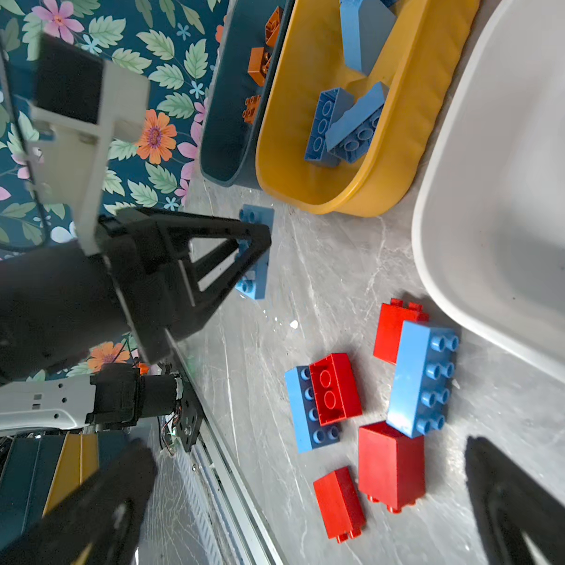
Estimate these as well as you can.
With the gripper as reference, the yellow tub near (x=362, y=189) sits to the right.
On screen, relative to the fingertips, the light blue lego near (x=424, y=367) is higher.
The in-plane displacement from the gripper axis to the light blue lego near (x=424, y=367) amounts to 7.5 centimetres right and 4.5 centimetres down.
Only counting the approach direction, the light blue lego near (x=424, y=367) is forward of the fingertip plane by 8.7 centimetres.
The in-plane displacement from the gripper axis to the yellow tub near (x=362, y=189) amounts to 4.1 centimetres right and 4.0 centimetres up.
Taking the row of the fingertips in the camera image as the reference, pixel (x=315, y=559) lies below it.
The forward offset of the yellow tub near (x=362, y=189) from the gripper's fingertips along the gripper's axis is 15.5 centimetres.
